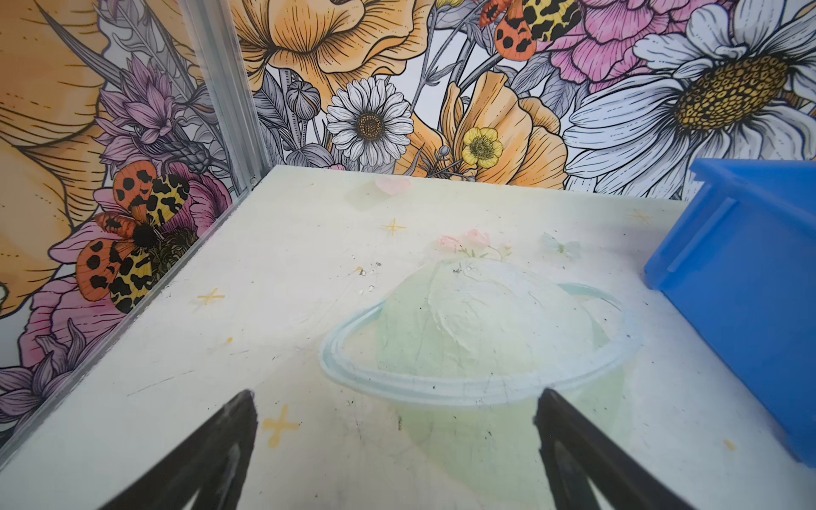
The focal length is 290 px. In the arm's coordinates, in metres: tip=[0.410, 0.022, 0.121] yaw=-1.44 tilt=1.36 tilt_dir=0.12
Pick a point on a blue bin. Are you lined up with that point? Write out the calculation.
Blue bin: at (732, 264)
Going straight down, the gripper lands at: (390, 503)
Offset right in the image ≈ 0.258 m
Offset up in the image ≈ 0.117 m
Image right, in the arm's axes = (cos(yaw), sin(yaw)) = (cos(-1.44), sin(-1.44)) = (0.130, -0.991)
Image up, in the arm's axes = (-sin(yaw), cos(yaw)) = (0.991, 0.130)
Move = offset right * image right + offset up * image up = 0.258 * (0.130, -0.991) + 0.117 * (0.991, 0.130) = (0.149, -0.240) m
New position = tip + move = (0.410, 0.022) + (0.149, -0.240) = (0.559, -0.218) m
Distance to move = sqrt(0.149^2 + (-0.240)^2) = 0.282 m
Lined up (within 0.02 m)? 0.282 >= 0.02, so no
